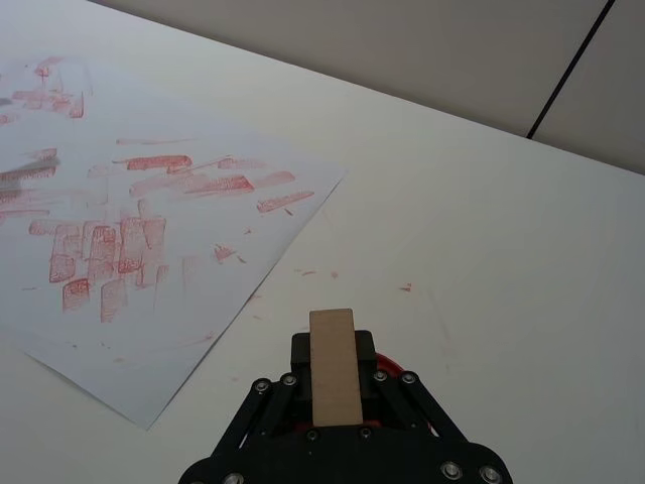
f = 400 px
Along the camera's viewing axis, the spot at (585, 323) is 24.1 cm out.
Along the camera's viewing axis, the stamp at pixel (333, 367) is 14.4 cm out.
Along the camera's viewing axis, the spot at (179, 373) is 18.8 cm out.
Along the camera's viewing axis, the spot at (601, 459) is 18.8 cm out.
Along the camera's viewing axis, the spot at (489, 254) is 26.8 cm out.
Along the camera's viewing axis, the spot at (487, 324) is 23.0 cm out.
